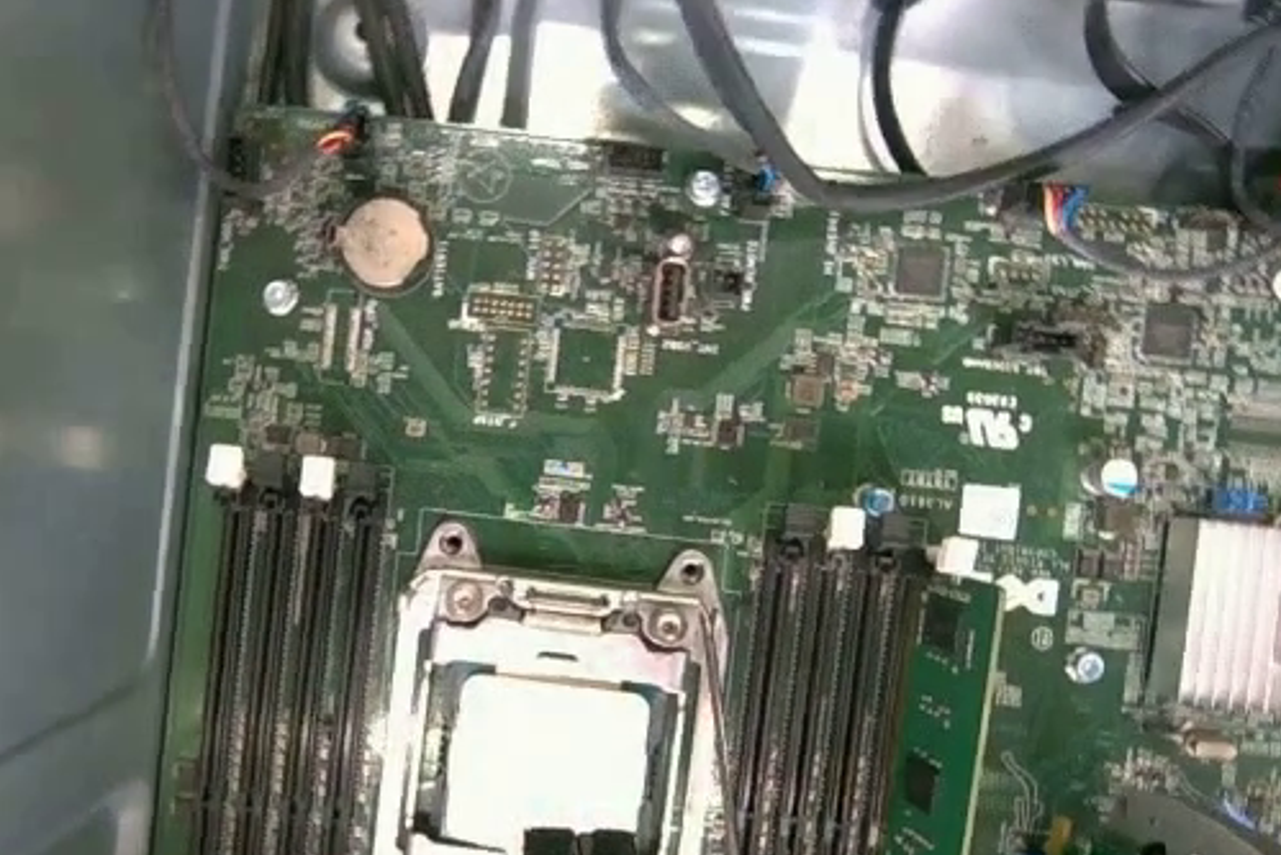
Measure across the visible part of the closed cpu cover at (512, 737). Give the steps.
Real span ≈ 7.9 cm
Edges: (384, 744), (725, 727)
Span in pixels = sqrt((725 - 384)^2 + (744 - 727)^2) = 341 px
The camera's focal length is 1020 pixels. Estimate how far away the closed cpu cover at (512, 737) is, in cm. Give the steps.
Distance from the camera = focal length * real span / span in pixels = 1020 * 7.9 / 341 = 23.6 cm
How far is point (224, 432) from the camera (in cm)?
23.8
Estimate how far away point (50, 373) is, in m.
0.17
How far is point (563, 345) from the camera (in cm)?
23.5
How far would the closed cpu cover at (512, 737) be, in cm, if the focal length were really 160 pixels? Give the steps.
Distance from the camera = focal length * real span / span in pixels = 160 * 7.9 / 341 = 3.7 cm
